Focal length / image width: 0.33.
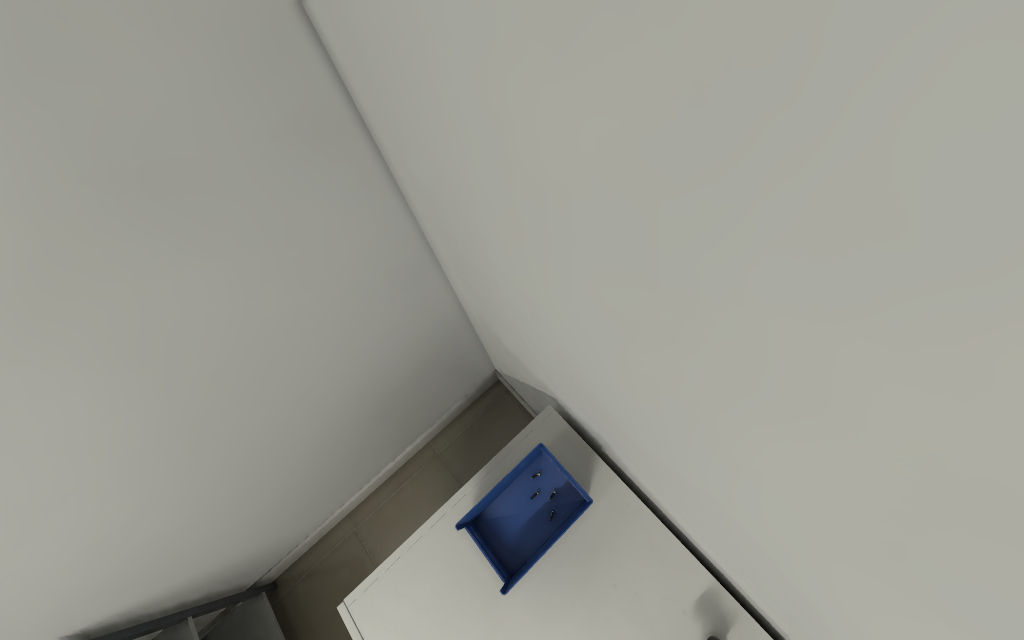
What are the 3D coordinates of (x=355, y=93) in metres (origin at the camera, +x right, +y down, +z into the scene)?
(-0.212, -0.307, 0.503)

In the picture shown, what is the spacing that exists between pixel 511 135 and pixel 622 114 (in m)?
0.110

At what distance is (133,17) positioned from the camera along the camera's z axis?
0.354 m

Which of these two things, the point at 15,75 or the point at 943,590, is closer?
the point at 943,590

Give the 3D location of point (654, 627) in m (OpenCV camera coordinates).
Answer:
(0.278, 0.600, 0.725)

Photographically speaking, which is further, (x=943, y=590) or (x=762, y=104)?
(x=943, y=590)

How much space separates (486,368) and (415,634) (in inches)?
37.83

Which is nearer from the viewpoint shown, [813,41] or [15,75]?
[813,41]

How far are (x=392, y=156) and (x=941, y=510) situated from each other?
66.0 centimetres

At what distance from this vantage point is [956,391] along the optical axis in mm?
144

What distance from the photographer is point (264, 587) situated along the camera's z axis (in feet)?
4.815

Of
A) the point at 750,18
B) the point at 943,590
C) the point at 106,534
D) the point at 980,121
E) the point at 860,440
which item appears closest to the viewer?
the point at 980,121

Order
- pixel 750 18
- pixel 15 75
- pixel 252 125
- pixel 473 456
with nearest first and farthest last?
pixel 750 18 < pixel 15 75 < pixel 252 125 < pixel 473 456

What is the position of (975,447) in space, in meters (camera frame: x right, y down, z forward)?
(0.191, 0.052, 0.153)

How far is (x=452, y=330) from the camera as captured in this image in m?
1.185

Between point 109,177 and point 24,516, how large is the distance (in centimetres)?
63.6

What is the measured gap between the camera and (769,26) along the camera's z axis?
11.4cm

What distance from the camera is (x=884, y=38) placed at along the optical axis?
3.82 inches

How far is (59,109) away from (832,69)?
0.604m

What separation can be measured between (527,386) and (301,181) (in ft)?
2.828

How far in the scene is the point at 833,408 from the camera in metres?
0.201

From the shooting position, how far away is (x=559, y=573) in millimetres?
780

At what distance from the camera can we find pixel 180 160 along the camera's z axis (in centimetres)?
44.8
